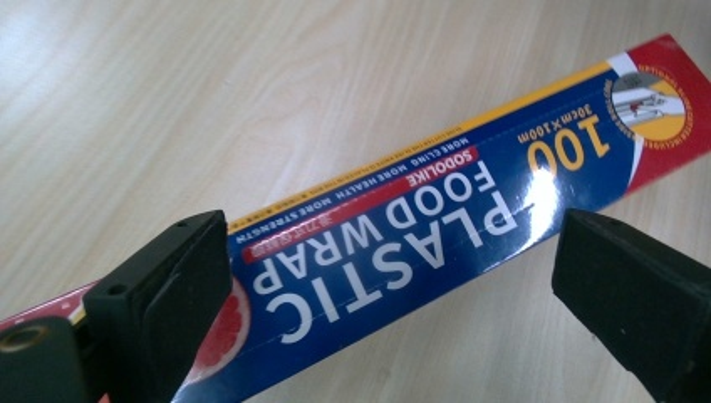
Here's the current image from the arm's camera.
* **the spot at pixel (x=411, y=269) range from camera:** 0.115 m.
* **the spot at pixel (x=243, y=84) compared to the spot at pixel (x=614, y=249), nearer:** The spot at pixel (x=614, y=249).
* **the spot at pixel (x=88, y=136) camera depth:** 0.176 m.
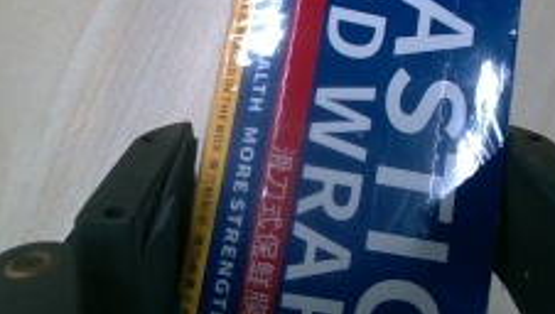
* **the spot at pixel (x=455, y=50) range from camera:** 0.078 m.
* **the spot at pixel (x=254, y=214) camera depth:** 0.075 m.
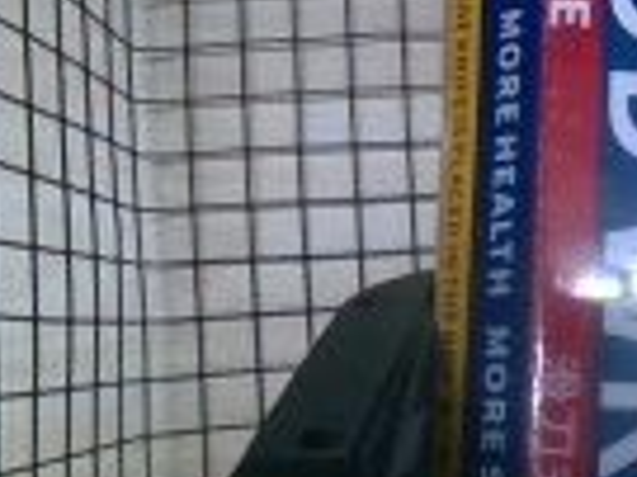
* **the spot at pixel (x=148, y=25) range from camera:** 0.265 m.
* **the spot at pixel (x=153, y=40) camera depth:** 0.265 m.
